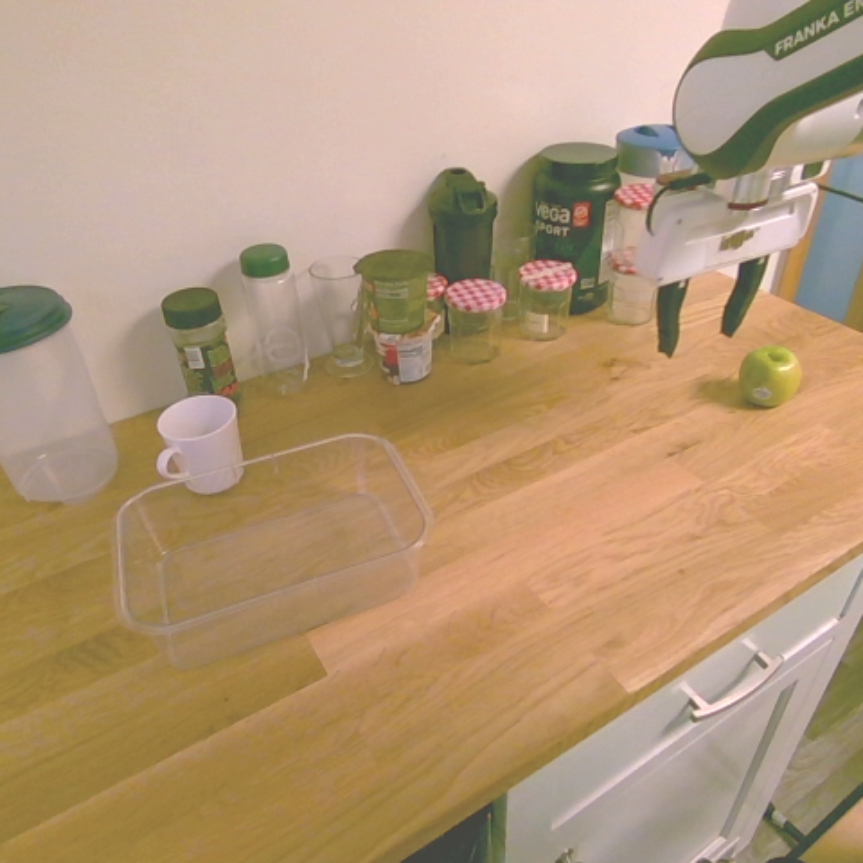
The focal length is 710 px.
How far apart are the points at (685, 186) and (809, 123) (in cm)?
14.7
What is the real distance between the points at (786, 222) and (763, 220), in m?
0.031
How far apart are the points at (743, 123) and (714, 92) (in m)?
0.032
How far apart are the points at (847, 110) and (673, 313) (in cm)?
24.8
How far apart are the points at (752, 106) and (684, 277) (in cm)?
23.0
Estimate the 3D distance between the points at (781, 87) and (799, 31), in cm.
3.2
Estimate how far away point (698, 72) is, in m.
0.505
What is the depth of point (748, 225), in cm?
68.0
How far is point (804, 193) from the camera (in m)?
0.678
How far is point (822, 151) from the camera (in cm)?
52.2
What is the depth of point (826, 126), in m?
0.500
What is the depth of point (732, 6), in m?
0.576
